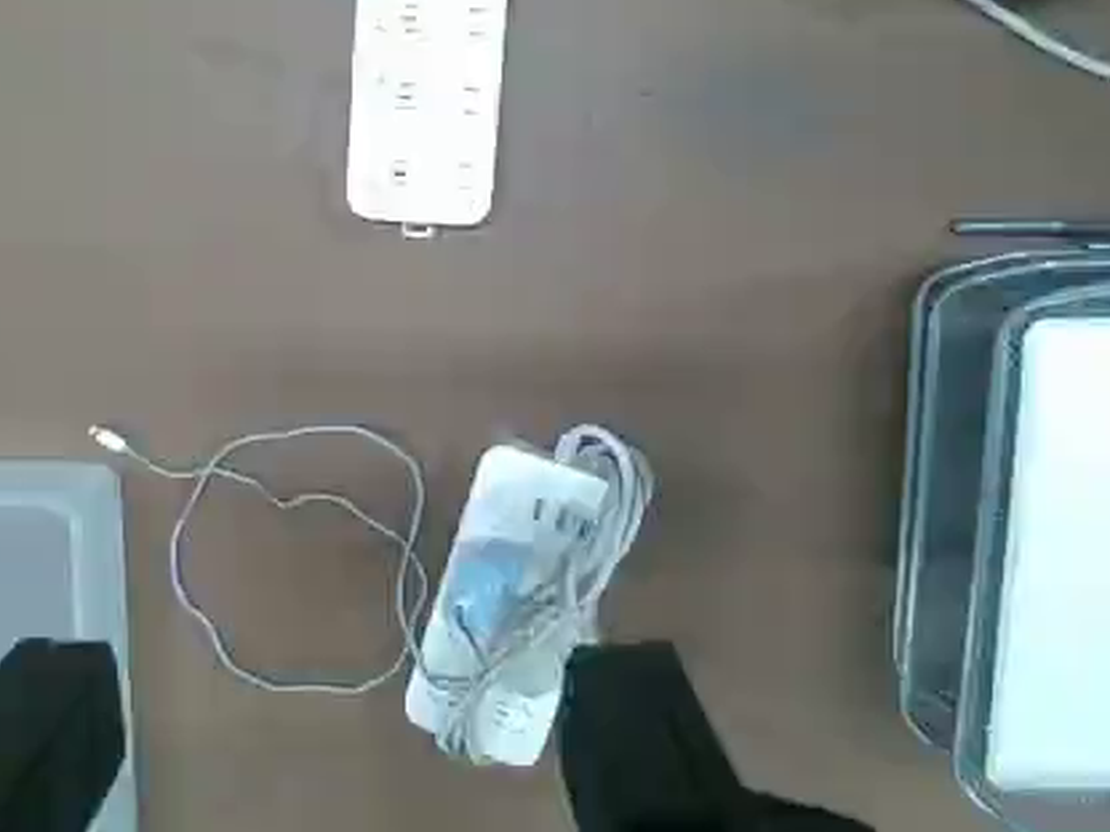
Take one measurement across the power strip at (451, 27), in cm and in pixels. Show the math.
Real size ≈ 7.9 cm
Endpoints: (357, 22), (503, 31)
Size in the image = √((503 − 357)² + (31 − 22)²) = 146 px
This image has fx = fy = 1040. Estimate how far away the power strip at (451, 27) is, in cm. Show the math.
Depth = focal length × real size / size in the image = 1040 × 7.9 / 146 = 56.3 cm
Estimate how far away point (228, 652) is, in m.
0.649
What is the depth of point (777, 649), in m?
0.638
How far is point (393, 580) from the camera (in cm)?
63.7
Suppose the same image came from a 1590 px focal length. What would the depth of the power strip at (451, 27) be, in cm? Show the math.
Depth = focal length × real size / size in the image = 1590 × 7.9 / 146 = 86.0 cm
